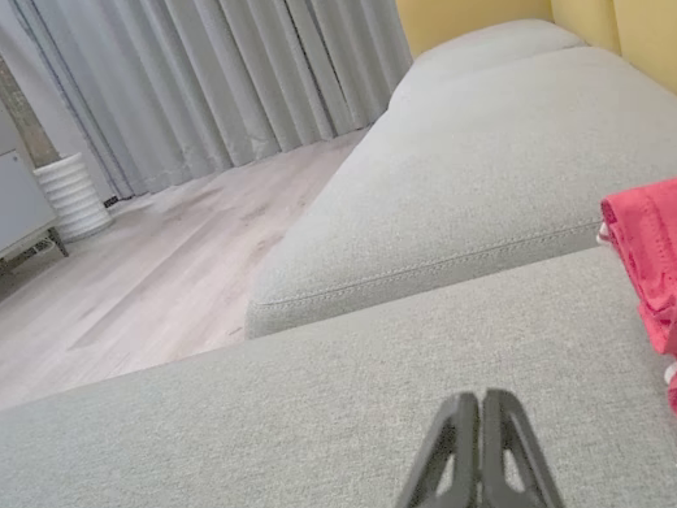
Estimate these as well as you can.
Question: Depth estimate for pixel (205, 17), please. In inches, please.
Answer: Roughly 147.1 inches

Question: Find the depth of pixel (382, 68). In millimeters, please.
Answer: Roughly 3637 millimeters

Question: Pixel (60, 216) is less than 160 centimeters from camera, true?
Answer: No

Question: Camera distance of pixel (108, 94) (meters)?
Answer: Roughly 3.983 meters

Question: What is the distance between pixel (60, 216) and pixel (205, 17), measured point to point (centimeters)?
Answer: Roughly 127.5 centimeters

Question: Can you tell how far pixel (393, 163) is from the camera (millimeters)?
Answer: Roughly 871 millimeters

